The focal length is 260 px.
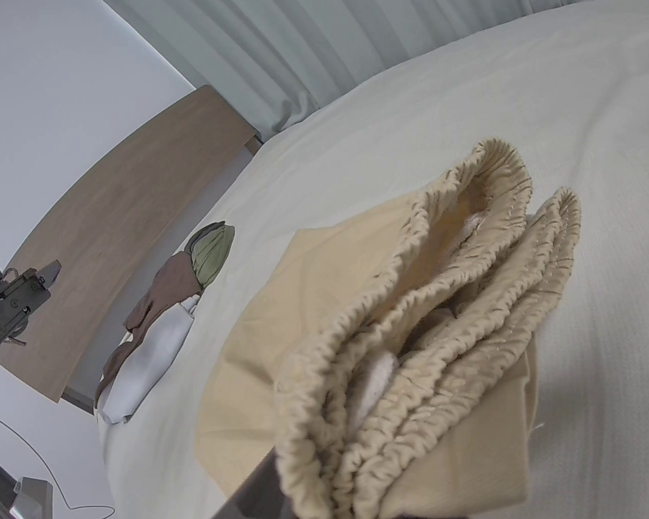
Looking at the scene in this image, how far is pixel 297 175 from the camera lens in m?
0.564

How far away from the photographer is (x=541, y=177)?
158mm

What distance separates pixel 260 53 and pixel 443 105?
1.104 meters

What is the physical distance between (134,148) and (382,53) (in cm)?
108.7

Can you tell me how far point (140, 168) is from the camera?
0.936 metres

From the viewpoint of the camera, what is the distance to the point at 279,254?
359mm

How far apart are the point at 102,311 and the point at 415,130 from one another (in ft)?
3.437

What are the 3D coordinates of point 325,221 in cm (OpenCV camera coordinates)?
(0.0, -4.8, 33.3)

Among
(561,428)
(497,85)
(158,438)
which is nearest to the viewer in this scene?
(561,428)

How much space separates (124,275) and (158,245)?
0.578 ft

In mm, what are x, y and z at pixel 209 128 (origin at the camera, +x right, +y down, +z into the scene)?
(-572, -654, 1193)

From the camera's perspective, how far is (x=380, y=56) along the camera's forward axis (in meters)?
0.936

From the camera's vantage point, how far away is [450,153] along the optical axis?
258 mm

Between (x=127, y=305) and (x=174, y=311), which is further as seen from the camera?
(x=127, y=305)

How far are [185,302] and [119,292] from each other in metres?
0.589

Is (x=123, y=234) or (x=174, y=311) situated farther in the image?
(x=123, y=234)

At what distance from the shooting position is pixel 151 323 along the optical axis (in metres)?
0.439

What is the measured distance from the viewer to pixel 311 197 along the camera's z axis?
422 millimetres

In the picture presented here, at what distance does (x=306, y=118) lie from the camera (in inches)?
48.87

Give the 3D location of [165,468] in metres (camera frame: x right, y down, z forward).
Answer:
(-0.186, 0.231, 0.218)

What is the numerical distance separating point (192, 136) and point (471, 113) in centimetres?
122.8

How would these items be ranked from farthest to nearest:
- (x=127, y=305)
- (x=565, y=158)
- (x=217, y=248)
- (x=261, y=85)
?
(x=261, y=85) → (x=127, y=305) → (x=217, y=248) → (x=565, y=158)

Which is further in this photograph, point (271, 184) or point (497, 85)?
point (271, 184)
